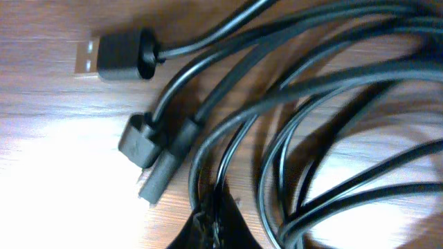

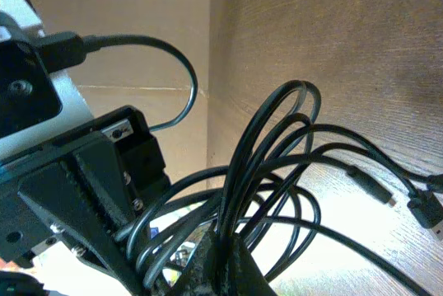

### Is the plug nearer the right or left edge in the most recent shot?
right

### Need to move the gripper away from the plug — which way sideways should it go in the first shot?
right

